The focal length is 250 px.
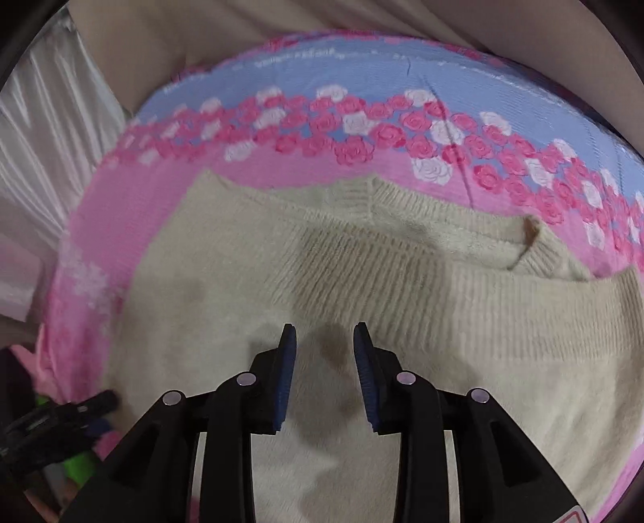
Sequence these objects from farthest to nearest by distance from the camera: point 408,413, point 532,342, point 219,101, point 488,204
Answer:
point 219,101 > point 488,204 > point 532,342 > point 408,413

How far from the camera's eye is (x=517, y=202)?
0.154 meters

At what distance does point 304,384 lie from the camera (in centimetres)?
14.1

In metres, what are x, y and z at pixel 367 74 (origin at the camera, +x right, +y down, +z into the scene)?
(0.055, -0.243, 0.237)

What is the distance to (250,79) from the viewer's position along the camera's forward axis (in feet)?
0.931

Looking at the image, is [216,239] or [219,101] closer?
[216,239]

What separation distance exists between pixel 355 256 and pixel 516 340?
123mm

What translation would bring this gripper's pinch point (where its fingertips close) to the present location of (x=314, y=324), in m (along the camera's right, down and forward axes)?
(-0.007, -0.003, 0.020)

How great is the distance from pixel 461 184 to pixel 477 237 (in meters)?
0.049

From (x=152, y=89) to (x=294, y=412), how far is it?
73.8 cm

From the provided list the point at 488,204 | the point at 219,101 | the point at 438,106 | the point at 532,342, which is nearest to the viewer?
the point at 532,342

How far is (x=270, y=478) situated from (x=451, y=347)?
0.149m

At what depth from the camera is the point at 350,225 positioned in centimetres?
17.0

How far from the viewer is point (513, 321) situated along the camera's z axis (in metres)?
0.124

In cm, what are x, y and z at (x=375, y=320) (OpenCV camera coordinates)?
(3.1, 3.0, 14.4)

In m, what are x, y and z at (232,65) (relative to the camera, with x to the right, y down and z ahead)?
(-0.174, -0.392, 0.332)

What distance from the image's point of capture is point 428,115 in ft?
0.649

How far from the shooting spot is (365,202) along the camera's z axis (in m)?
0.174

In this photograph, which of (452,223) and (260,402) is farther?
(452,223)

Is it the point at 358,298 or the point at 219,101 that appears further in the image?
the point at 219,101

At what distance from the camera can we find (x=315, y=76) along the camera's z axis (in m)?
0.252

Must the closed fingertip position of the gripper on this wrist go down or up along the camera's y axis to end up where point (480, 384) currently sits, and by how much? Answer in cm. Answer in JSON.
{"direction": "down", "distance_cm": 3.3}

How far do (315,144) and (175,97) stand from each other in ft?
1.251

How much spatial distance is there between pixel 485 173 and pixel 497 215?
0.137ft

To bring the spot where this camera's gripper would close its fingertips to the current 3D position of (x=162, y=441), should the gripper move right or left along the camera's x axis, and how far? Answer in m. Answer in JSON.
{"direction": "left", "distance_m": 0.045}

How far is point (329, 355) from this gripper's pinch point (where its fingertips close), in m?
0.020

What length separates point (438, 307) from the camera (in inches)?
5.49
